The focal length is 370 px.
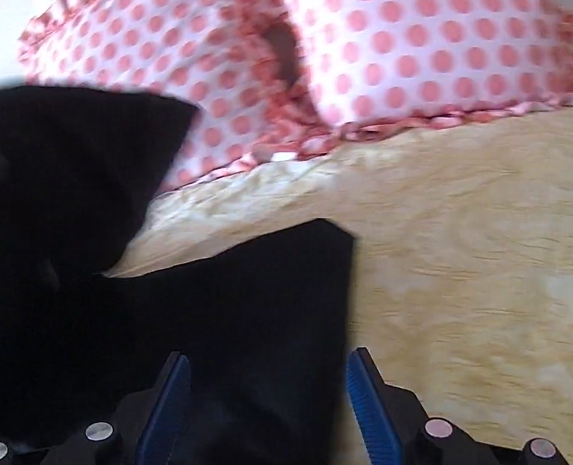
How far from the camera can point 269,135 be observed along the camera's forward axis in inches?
19.35

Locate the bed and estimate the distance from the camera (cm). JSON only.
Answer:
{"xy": [540, 295], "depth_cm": 15.9}

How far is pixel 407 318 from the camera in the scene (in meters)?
0.183

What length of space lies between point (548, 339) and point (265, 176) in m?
0.363

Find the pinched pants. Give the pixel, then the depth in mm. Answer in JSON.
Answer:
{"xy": [234, 355], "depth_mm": 191}

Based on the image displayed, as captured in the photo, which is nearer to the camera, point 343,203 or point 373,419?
point 373,419

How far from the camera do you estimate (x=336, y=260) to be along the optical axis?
0.797ft

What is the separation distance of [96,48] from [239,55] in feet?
0.818

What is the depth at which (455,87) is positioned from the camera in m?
0.394

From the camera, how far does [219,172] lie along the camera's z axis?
514 millimetres

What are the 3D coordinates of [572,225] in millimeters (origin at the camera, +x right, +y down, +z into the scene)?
(188, -9, 190)

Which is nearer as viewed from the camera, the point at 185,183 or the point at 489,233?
the point at 489,233

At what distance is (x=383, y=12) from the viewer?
0.381 m

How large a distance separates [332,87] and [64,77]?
460mm

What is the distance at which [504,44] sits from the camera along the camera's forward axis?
1.146 feet

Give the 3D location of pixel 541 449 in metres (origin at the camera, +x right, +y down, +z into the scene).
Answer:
(0.060, 0.048, 0.060)

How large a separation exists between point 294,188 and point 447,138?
181 mm

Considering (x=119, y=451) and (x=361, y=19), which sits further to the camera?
(x=361, y=19)

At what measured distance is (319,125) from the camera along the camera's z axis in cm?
50.3
